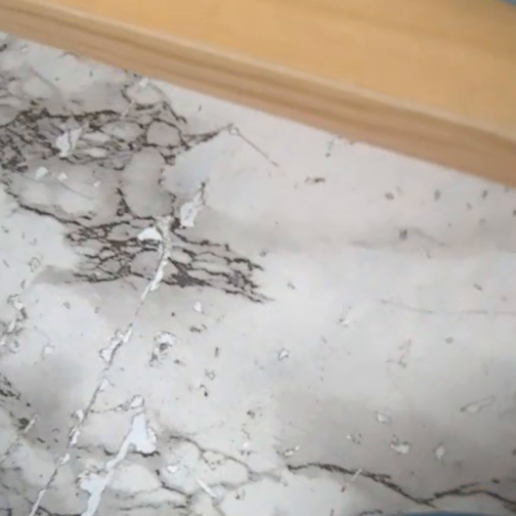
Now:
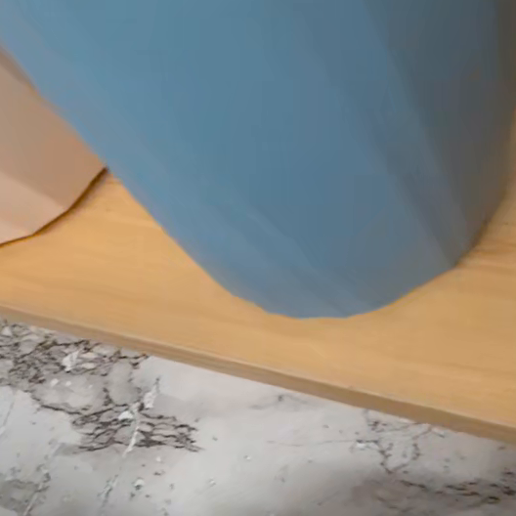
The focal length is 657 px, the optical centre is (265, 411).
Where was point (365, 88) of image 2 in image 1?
out of view
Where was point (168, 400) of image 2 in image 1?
[219, 218]
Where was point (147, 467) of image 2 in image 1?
[179, 318]
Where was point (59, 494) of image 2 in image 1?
[38, 341]
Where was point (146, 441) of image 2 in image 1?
[179, 277]
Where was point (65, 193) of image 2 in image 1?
out of view
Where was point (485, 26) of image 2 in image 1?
out of view
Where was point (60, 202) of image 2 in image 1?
out of view
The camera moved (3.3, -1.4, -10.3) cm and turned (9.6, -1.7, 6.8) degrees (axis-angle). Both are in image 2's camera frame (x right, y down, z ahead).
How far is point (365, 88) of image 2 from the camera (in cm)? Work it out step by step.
In image 1: out of view, so can't triangulate
Depth by eye ≈ 11.8 cm
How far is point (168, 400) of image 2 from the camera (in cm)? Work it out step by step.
In image 1: (219, 218)
Lens distortion: small, but non-square pixels can throw off triangulation
Depth by eye ≈ 30.6 cm
